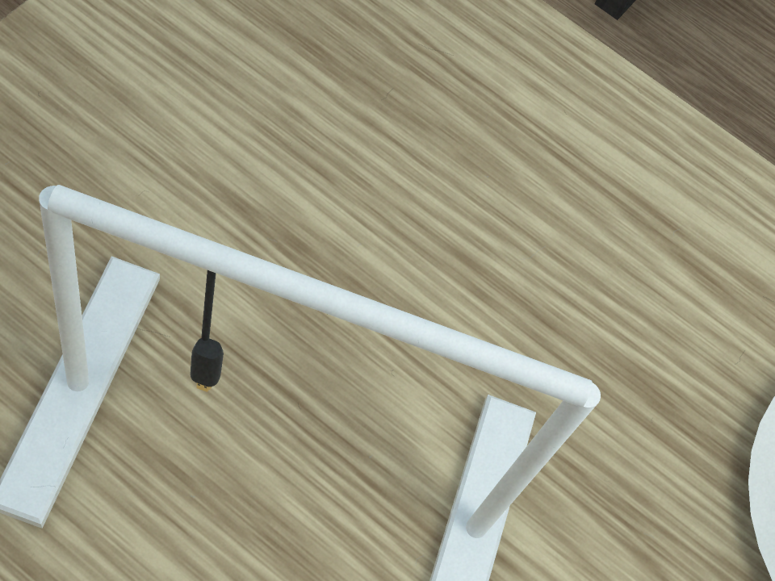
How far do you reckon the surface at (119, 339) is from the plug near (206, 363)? Roughly 0.137 meters
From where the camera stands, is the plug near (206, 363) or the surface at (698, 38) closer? The plug near (206, 363)
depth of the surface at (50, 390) Roughly 0.688 meters
